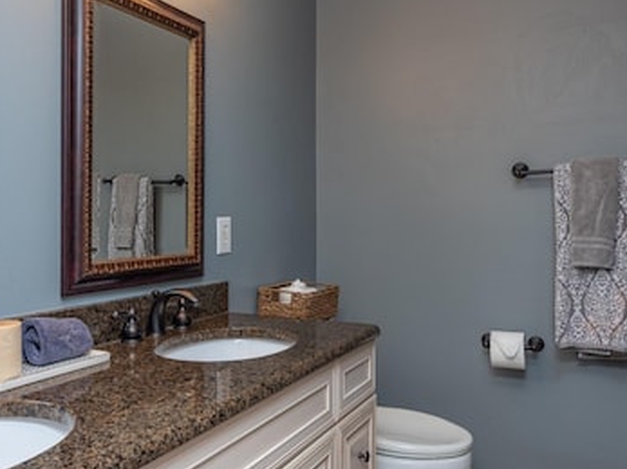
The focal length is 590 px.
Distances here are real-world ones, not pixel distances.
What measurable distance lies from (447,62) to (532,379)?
1.34 meters

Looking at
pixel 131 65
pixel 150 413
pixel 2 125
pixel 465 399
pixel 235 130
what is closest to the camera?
pixel 150 413

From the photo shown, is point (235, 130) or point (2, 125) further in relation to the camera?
point (235, 130)

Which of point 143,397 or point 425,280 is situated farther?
point 425,280

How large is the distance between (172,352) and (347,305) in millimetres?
1241

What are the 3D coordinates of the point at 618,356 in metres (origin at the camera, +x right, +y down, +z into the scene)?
(1.11, 0.44, 2.23)

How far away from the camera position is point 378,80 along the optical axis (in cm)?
262

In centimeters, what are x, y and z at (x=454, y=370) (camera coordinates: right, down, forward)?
(58, 57, 252)

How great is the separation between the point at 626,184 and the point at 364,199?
3.35ft

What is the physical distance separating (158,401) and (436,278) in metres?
1.70

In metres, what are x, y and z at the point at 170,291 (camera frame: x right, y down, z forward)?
(-0.42, 0.16, 1.71)

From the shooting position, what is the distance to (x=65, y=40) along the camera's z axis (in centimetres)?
138

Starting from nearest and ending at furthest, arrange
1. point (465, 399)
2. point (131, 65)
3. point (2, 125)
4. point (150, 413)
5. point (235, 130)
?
point (150, 413)
point (2, 125)
point (131, 65)
point (235, 130)
point (465, 399)

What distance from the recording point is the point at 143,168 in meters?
1.67

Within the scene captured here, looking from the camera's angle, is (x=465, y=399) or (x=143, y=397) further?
(x=465, y=399)

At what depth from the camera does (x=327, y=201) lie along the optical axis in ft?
8.98

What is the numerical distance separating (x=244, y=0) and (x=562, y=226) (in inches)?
57.2

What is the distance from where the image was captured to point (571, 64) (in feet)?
7.60

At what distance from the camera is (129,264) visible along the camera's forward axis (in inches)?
63.1

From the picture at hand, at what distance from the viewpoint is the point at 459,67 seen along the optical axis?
97.8 inches

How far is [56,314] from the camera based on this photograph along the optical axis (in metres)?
1.37

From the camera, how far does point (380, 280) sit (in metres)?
2.65

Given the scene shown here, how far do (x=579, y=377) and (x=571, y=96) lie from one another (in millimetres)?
1084
